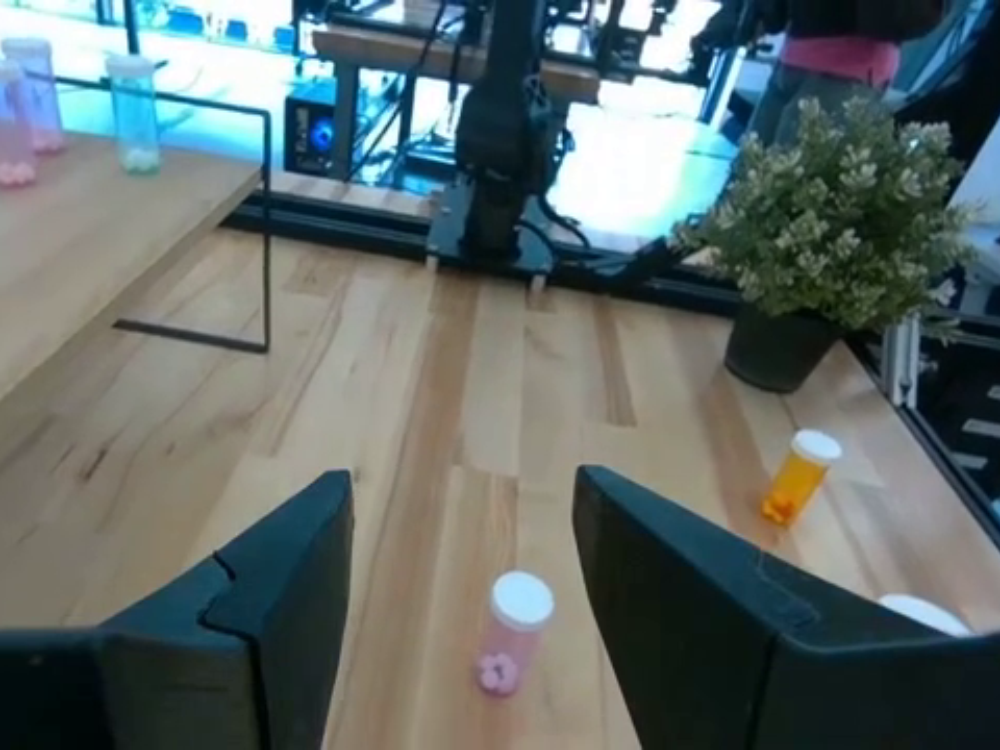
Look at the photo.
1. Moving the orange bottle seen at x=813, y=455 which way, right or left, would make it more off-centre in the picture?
right
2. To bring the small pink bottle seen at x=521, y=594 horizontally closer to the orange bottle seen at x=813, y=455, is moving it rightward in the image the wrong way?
no
